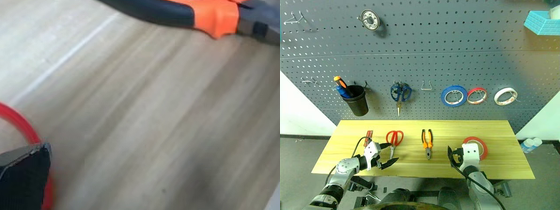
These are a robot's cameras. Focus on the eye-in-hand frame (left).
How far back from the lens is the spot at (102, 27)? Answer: Somewhere near 0.253m.
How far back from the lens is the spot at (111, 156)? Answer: Somewhere near 0.193m.
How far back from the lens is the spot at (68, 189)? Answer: Somewhere near 0.181m.
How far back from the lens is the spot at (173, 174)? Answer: Somewhere near 0.187m.
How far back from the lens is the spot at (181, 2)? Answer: Somewhere near 0.233m.
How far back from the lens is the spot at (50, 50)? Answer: Somewhere near 0.239m.
